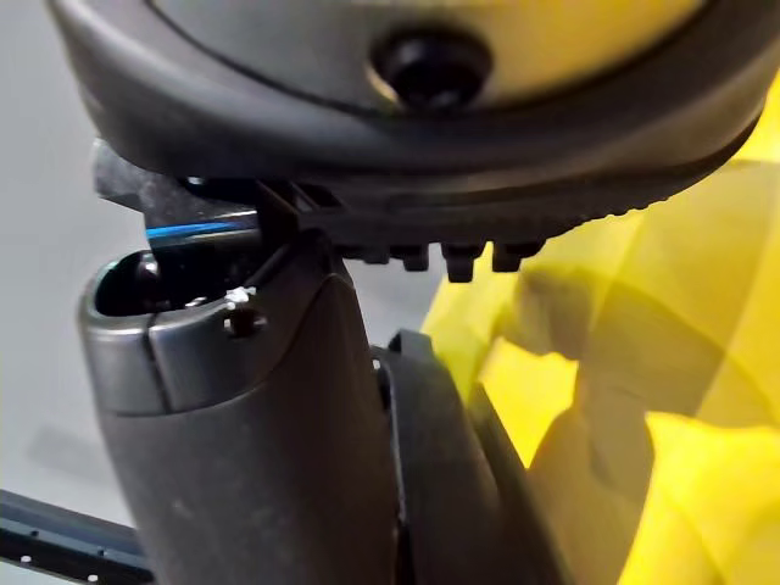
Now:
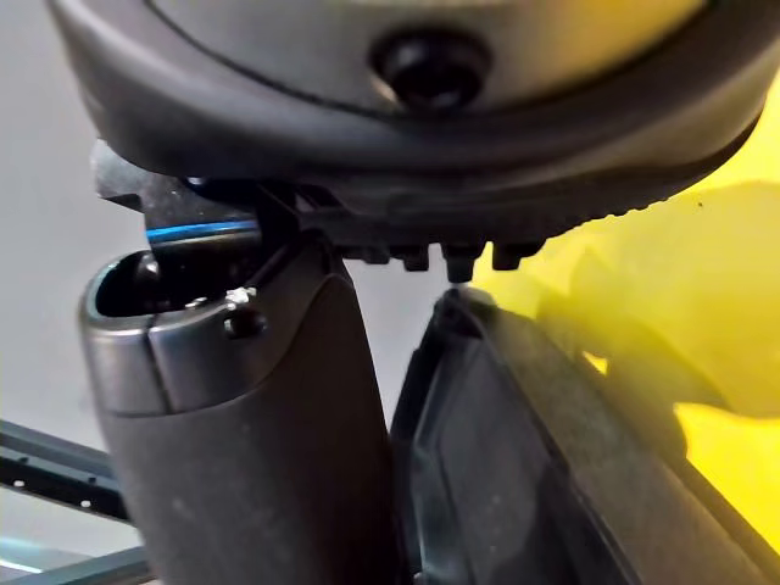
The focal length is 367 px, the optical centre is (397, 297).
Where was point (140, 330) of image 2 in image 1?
on the gripper
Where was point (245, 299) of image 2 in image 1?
on the gripper
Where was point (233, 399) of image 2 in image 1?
on the gripper
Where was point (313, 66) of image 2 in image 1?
on the gripper
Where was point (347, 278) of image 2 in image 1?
on the gripper
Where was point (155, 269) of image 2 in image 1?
on the gripper
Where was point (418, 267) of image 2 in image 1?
on the gripper
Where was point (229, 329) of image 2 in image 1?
on the gripper
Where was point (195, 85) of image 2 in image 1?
on the gripper
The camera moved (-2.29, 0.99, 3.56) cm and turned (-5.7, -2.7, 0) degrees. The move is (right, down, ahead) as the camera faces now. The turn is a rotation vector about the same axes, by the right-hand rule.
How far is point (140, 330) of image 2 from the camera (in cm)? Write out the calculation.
Same point in image 1: it moves with the camera, so can't triangulate
Depth by eye: about 4.9 cm
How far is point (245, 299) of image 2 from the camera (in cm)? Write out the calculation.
Same point in image 1: it moves with the camera, so can't triangulate
Depth by eye: about 5.2 cm
